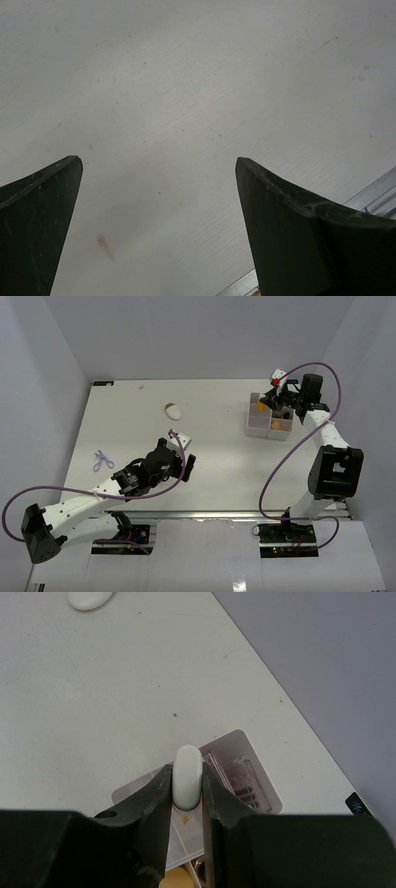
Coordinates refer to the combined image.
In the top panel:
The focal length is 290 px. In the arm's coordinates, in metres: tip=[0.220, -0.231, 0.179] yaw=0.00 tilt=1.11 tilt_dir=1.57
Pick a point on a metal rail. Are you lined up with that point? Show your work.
Metal rail: at (383, 193)
Where the gripper would land if lowered straight down: (161, 180)
Offset right in the picture ~ 0.239 m
Offset up in the picture ~ -0.014 m
Picture right, in the arm's axes = (cos(yaw), sin(yaw)) = (cos(0.00), sin(0.00)) = (1.000, 0.000)
Picture up, in the arm's axes = (-sin(yaw), cos(yaw)) = (0.000, 1.000)
Move = offset right * picture right + offset up * picture up = 0.239 * (1.000, 0.000) + (-0.014) * (0.000, 1.000) = (0.239, -0.014) m
Goal = tip + move = (0.220, -0.231) + (0.239, -0.014) = (0.459, -0.245) m
Length of the move = sqrt(0.239**2 + (-0.014)**2) = 0.239 m
Lined up (within 0.02 m)? 0.239 >= 0.02, so no
